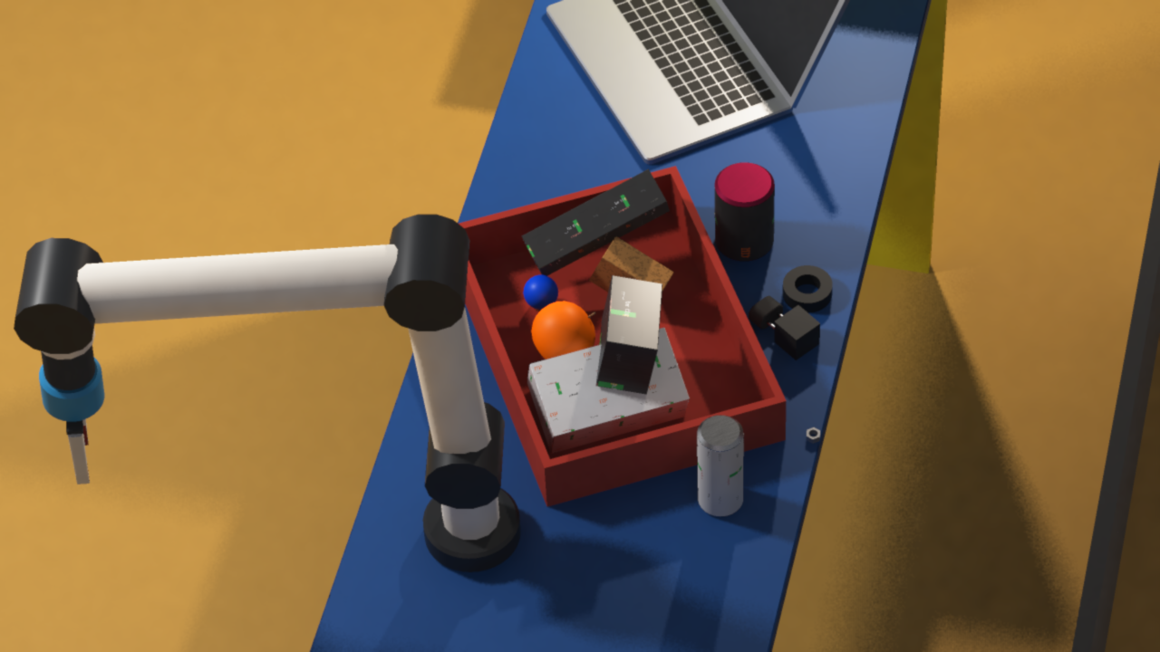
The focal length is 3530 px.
[request] Find out if the box located at [595, 223] is farther than 600 centimeters from the camera
[reply] Nope
[request] how far is it the box located at [595, 223] to the laptop located at [696, 62]
[reply] 40 centimeters
[request] camera to the can located at [744, 211] distance pls
[reply] 433 centimeters
